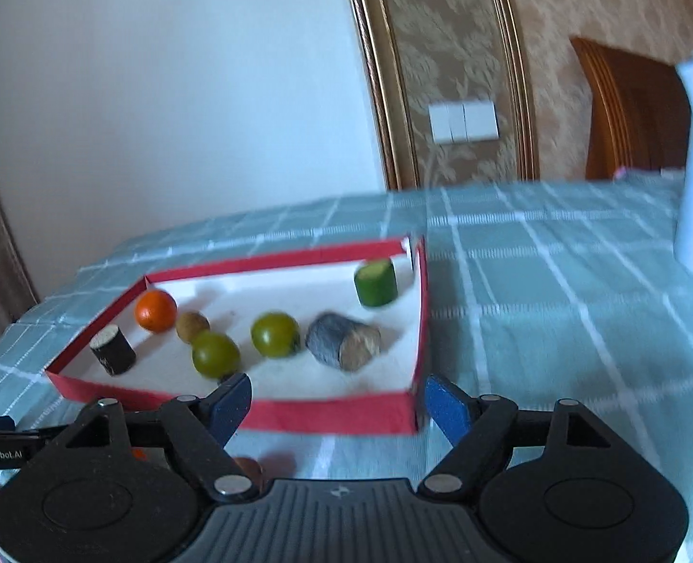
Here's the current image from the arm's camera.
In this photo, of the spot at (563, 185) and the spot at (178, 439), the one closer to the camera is the spot at (178, 439).
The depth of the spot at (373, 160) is eighty-eight centimetres.
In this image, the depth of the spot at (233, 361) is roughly twenty-four centimetres.
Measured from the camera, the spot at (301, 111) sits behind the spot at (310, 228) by thirty centimetres.
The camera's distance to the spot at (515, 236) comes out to thirty-seven centimetres.
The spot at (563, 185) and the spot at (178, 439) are sixty-four centimetres apart.
